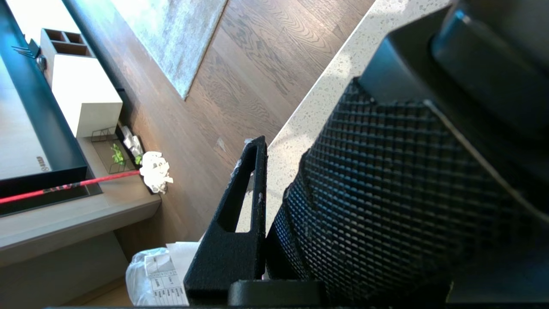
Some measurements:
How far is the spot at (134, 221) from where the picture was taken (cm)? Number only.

241.3

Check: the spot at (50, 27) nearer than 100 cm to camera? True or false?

False

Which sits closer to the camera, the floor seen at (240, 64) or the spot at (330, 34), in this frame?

spot at (330, 34)

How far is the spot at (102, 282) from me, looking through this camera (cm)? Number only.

269.8

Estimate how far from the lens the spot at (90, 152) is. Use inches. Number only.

95.7

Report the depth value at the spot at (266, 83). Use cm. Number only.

152.9

